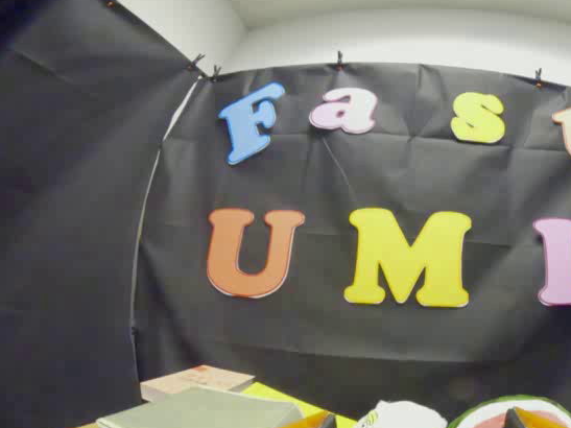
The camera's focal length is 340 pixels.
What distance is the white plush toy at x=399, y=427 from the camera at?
468 mm
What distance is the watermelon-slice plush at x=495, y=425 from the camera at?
395 mm
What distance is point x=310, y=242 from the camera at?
984 mm
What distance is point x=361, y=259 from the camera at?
918 mm
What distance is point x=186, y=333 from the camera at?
974 mm
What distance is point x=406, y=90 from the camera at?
1093 mm
